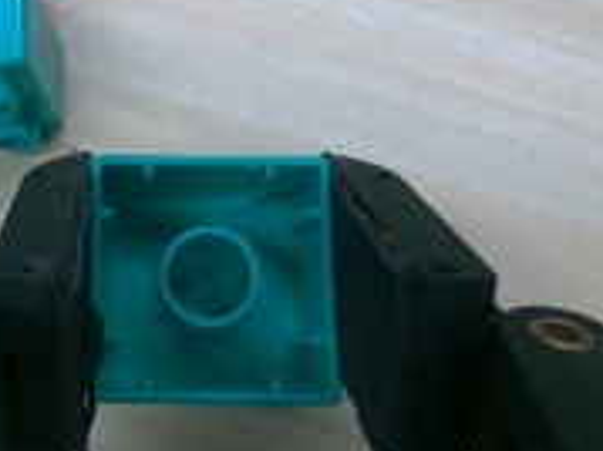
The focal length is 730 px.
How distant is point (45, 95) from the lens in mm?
119

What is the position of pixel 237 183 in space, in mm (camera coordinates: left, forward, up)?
(8, 93, 5)

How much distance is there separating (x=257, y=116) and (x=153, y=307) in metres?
0.06

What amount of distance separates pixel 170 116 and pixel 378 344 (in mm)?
75

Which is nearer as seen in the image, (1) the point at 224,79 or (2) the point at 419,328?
(2) the point at 419,328

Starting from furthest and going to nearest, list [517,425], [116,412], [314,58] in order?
1. [314,58]
2. [116,412]
3. [517,425]

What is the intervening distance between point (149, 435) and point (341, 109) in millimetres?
69

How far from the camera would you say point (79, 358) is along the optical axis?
76mm

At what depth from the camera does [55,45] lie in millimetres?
130

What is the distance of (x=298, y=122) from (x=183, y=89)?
0.076 feet

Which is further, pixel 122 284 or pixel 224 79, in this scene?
pixel 224 79

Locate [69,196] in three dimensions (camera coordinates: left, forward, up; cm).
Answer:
(2.7, 8.2, 0.3)

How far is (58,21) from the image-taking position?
141 mm

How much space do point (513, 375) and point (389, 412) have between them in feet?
0.05

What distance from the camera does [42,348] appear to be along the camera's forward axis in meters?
0.07

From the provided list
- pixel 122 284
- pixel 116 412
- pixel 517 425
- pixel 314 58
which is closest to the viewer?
pixel 517 425

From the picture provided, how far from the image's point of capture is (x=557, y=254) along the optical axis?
14.1cm

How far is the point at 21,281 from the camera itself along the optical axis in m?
0.07

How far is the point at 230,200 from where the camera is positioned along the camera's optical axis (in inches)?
3.77

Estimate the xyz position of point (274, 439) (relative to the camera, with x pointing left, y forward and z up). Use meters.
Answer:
(0.005, 0.128, -0.036)

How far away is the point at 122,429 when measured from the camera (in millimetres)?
125

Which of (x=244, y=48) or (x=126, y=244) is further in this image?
(x=244, y=48)

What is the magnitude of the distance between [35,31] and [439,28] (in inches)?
3.12
